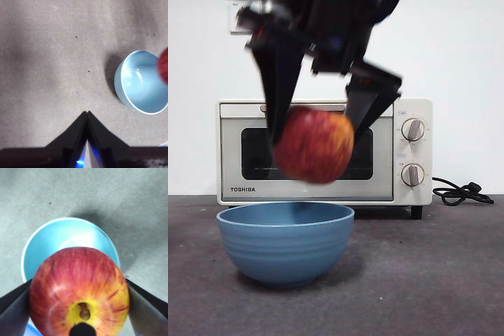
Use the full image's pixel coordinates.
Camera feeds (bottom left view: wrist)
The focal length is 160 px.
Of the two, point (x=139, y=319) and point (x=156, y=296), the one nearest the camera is point (x=139, y=319).
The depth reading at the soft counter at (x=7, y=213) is 10 inches.
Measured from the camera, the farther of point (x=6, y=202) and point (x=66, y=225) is point (x=6, y=202).
